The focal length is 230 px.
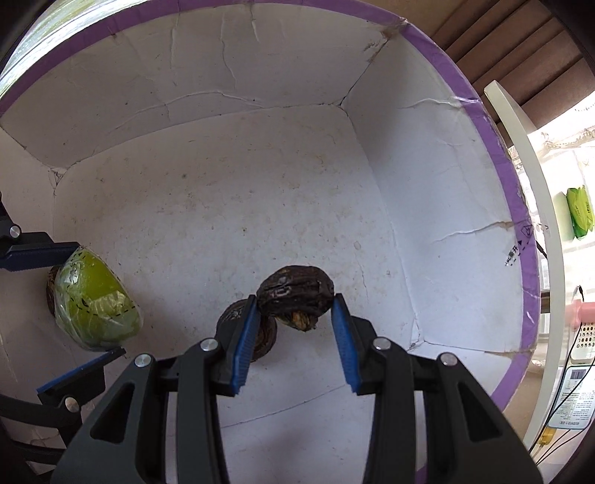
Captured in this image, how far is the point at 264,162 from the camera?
164 mm

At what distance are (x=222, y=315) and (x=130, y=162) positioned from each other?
138 millimetres

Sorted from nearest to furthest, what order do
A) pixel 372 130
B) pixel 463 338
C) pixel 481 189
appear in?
pixel 481 189 < pixel 463 338 < pixel 372 130

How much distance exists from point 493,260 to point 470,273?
2.2cm

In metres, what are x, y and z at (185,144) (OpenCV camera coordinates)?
(-0.087, -0.078, 0.151)

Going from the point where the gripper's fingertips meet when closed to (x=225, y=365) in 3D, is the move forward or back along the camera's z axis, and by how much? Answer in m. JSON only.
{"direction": "back", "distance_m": 0.058}

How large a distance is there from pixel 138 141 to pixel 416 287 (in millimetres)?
263

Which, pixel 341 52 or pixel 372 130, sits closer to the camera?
pixel 341 52

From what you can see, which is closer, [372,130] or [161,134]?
[161,134]

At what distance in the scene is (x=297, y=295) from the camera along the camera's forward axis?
0.105 m

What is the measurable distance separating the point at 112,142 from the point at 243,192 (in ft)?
0.415

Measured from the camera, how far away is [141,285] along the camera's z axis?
0.128 meters

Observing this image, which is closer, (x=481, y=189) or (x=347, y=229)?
(x=481, y=189)

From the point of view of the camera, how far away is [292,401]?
0.459 ft

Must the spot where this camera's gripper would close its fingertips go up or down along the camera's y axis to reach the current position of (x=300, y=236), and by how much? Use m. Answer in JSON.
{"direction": "up", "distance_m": 0.042}

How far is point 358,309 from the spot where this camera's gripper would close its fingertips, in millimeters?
59

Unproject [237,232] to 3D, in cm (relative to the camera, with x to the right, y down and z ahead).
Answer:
(-4.0, -0.8, 15.2)

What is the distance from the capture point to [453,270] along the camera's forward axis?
0.139 metres

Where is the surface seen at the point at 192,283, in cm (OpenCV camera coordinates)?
(-6.9, 2.5, 13.8)

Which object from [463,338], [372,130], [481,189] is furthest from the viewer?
[372,130]

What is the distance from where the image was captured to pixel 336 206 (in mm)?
174

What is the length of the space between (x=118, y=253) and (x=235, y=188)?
9.9 cm

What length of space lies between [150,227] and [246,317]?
3.91 inches

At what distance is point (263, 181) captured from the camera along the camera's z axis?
0.532ft

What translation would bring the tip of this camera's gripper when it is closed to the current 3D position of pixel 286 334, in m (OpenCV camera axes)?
(-0.008, 0.024, 0.019)

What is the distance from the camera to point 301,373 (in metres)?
0.146

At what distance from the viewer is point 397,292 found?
176 millimetres
